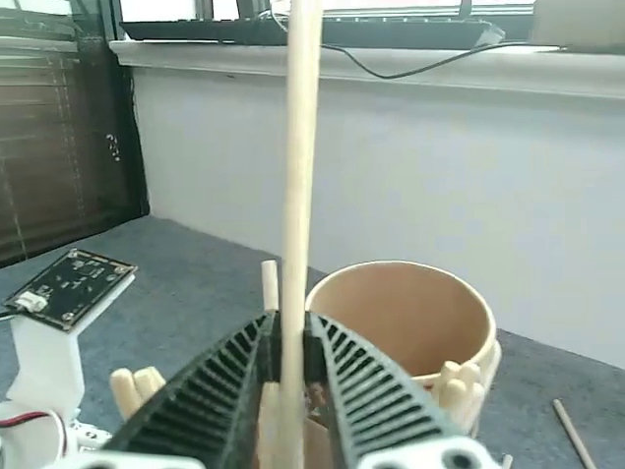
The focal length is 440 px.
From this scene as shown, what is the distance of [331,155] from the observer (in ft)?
2.058

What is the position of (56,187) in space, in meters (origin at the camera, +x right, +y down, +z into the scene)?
(-0.423, -0.078, 0.750)

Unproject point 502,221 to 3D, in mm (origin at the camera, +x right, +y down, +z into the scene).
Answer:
(225, -15, 520)

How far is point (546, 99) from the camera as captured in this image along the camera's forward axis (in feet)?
1.471

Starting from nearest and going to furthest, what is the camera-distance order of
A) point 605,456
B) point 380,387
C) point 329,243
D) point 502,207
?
1. point 380,387
2. point 605,456
3. point 502,207
4. point 329,243

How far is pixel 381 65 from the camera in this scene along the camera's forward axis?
0.514m

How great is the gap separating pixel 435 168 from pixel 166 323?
0.383 metres

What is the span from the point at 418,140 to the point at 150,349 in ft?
1.320

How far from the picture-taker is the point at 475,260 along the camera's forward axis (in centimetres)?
55.7

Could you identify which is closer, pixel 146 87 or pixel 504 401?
pixel 504 401

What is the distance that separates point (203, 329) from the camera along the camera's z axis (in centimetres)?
54.5

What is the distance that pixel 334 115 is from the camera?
1.975 feet

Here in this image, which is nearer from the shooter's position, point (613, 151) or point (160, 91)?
point (613, 151)

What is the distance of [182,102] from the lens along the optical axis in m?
0.766

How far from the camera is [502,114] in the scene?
478mm

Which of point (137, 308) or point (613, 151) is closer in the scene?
point (613, 151)

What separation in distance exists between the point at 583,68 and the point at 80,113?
2.396 feet

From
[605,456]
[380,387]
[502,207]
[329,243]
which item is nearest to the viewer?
[380,387]

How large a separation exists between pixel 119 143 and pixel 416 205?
0.565m

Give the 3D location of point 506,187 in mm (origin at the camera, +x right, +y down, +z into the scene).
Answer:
(222, -54, 504)

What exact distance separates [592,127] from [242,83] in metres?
0.469

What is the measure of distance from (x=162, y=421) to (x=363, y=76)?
1.677ft

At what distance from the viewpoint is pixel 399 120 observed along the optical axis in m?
0.550
